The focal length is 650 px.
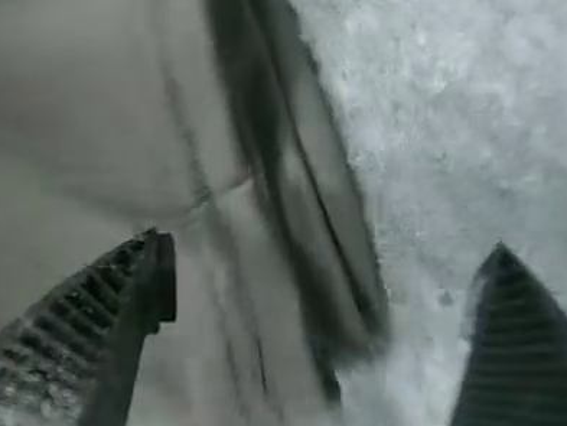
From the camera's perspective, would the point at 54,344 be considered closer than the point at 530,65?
Yes

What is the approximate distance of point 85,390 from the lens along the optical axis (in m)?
0.090

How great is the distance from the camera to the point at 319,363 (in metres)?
0.172

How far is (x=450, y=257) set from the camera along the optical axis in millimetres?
164

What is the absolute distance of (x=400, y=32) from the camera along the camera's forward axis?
0.540 feet

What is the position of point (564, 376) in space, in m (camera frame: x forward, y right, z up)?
(0.097, 0.038, -0.022)

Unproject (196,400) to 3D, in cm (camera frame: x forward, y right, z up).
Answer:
(18.1, -2.4, -5.1)

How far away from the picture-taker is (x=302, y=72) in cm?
16.7

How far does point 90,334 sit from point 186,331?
0.257 ft

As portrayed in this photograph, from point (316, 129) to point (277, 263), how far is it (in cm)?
3.5

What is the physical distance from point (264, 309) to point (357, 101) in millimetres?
58

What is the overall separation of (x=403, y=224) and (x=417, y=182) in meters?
0.011

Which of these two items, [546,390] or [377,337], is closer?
[546,390]

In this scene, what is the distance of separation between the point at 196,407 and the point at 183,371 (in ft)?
0.034

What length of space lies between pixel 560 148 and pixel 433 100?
30mm

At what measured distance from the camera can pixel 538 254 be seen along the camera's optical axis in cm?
15.8

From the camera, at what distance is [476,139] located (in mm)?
161

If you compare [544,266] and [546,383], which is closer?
[546,383]

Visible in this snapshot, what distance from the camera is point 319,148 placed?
167mm

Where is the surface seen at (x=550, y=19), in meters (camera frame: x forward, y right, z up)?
(0.156, 0.061, 0.045)

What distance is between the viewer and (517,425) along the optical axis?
8.8 cm
